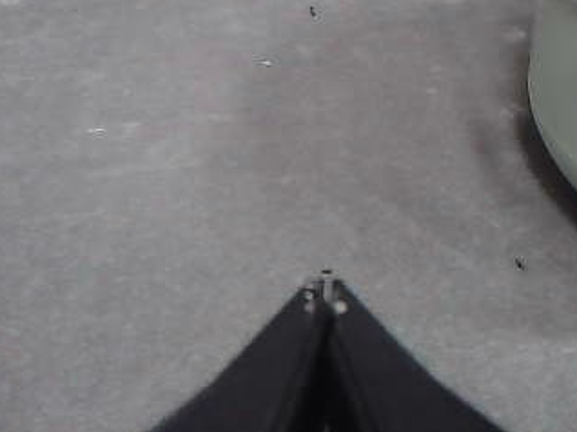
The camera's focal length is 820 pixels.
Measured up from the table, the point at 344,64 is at 0 mm.
